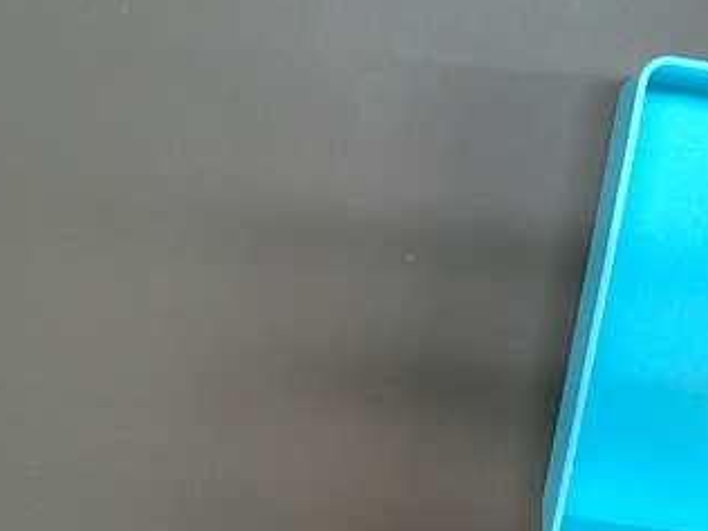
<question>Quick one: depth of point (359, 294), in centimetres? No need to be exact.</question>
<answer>I'd say 57 cm.</answer>
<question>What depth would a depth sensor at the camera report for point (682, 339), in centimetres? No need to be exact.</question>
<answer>About 55 cm from the camera.</answer>
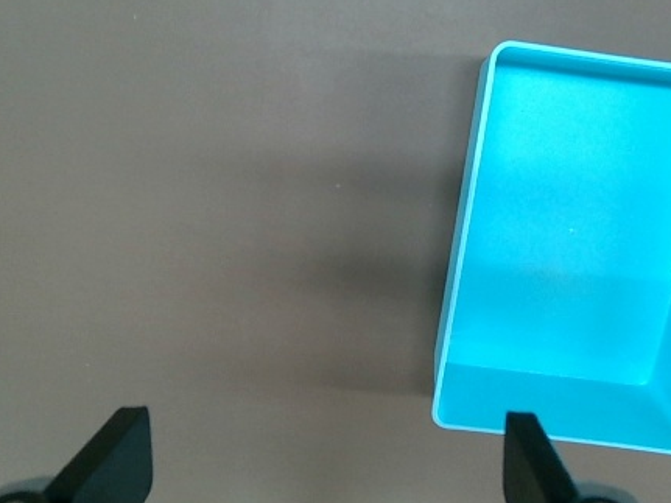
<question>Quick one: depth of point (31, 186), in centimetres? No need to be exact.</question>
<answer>I'd say 59 cm.</answer>
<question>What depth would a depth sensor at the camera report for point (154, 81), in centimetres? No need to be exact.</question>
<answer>About 55 cm from the camera.</answer>
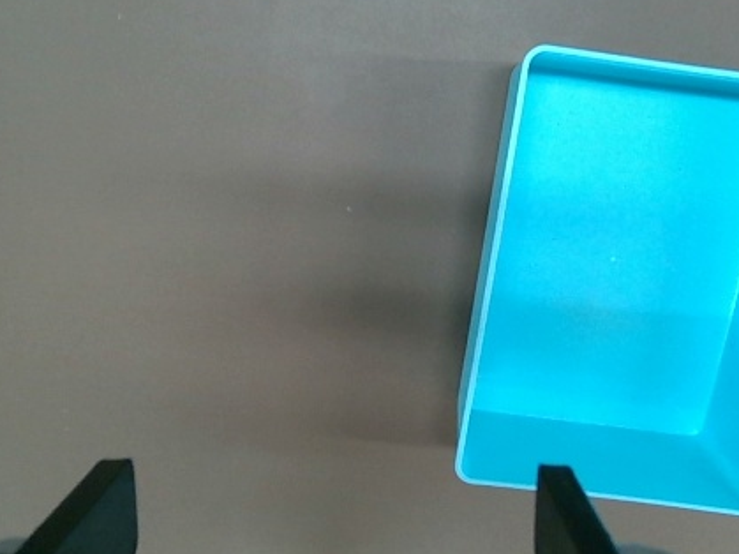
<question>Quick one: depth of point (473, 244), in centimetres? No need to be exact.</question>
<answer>I'd say 57 cm.</answer>
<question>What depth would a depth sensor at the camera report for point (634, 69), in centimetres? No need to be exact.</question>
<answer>About 45 cm from the camera.</answer>
